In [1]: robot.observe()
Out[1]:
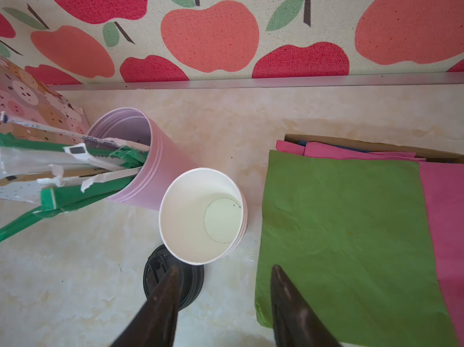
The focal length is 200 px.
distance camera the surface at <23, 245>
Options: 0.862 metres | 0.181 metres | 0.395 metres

0.395 metres

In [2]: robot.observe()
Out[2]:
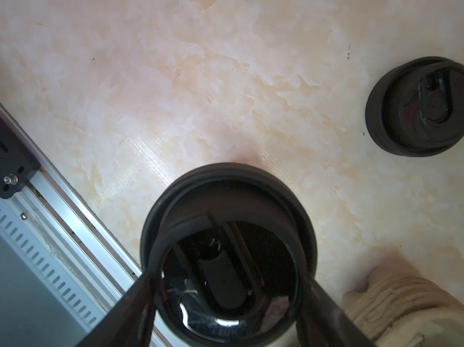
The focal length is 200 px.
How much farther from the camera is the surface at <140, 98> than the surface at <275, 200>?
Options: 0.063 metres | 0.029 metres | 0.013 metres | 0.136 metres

0.136 metres

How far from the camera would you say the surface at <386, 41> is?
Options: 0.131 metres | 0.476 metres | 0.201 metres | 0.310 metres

0.201 metres

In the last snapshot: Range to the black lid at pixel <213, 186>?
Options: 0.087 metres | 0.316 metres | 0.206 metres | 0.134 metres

0.087 metres

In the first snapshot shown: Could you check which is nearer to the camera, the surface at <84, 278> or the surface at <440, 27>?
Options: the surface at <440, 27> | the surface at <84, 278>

the surface at <440, 27>

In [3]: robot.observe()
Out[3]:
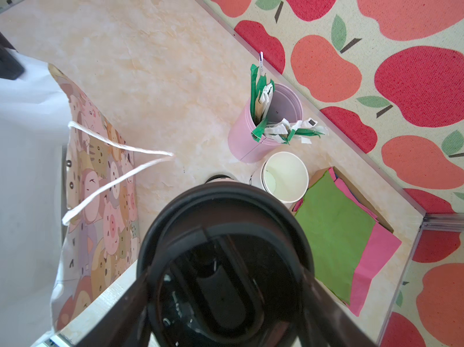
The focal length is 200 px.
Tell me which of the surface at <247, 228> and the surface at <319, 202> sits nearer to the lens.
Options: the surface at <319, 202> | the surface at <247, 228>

the surface at <247, 228>

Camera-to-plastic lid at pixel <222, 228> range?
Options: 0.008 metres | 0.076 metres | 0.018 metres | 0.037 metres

0.076 metres

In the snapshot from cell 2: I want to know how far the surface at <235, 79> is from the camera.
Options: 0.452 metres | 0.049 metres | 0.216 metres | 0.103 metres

0.216 metres

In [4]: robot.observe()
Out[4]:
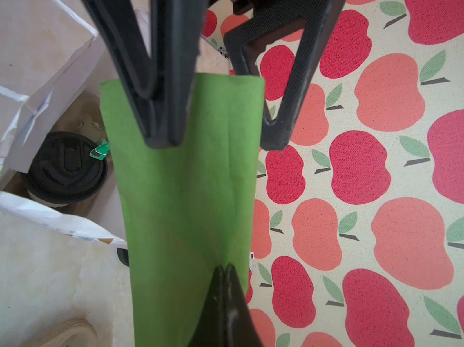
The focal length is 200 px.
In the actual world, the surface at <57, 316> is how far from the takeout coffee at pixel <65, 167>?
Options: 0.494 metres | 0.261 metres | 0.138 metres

0.261 metres

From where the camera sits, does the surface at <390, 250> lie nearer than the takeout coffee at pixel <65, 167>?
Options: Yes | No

No

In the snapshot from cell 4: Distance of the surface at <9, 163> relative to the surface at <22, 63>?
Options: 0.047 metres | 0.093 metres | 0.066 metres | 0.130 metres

0.066 metres

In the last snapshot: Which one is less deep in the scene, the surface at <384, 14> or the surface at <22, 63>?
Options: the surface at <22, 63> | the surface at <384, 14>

the surface at <22, 63>

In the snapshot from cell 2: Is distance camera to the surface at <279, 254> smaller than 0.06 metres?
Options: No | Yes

No

